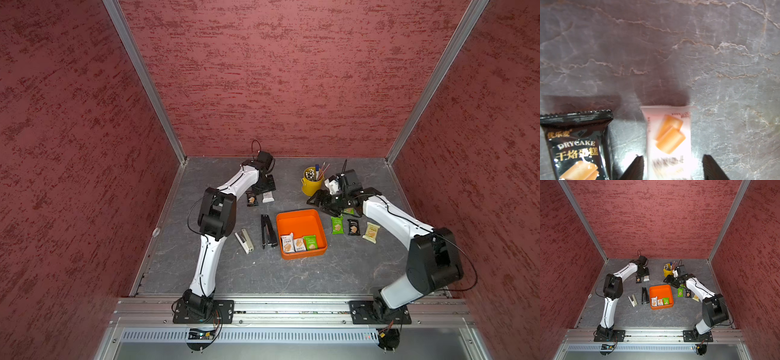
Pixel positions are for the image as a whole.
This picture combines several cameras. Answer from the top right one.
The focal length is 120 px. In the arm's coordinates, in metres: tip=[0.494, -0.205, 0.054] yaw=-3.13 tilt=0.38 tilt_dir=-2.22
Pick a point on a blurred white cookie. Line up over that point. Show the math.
Blurred white cookie: at (670, 150)
Spot straight below the gripper: (668, 145)
Offset right in the picture ≈ 0.002 m
Offset up in the picture ≈ -0.005 m
Picture right, in the arm's axes = (cos(yaw), sin(yaw)) = (cos(-3.13), sin(-3.13)) = (-1.000, -0.012)
Picture up, in the arm's axes = (-sin(yaw), cos(yaw)) = (0.012, -1.000)
Move = offset right · picture right + offset up · picture up = 0.002 · (-1.000, -0.012) + (-0.005) · (0.012, -1.000) = (-0.002, 0.005) m
Target = tip + move = (0.494, -0.205) + (-0.002, 0.005) = (0.492, -0.200) m
Length of the move = √((-0.002)² + 0.005²) = 0.005 m
Already lined up (within 0.02 m)? 0.005 < 0.02, so yes
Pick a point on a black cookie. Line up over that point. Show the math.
Black cookie: at (579, 153)
Spot straight below the gripper: (668, 145)
Offset right in the picture ≈ -0.077 m
Offset up in the picture ≈ 0.004 m
Picture right, in the arm's axes = (cos(yaw), sin(yaw)) = (cos(-3.13), sin(-3.13)) = (-1.000, -0.012)
Picture up, in the arm's axes = (-sin(yaw), cos(yaw)) = (0.012, -1.000)
Move = offset right · picture right + offset up · picture up = -0.077 · (-1.000, -0.012) + 0.004 · (0.012, -1.000) = (0.077, -0.003) m
Target = tip + move = (0.494, -0.205) + (0.077, -0.003) = (0.571, -0.208) m
Length of the move = √(0.077² + (-0.003)²) = 0.077 m
Already lined up (within 0.02 m)? 0.077 ≥ 0.02, so no
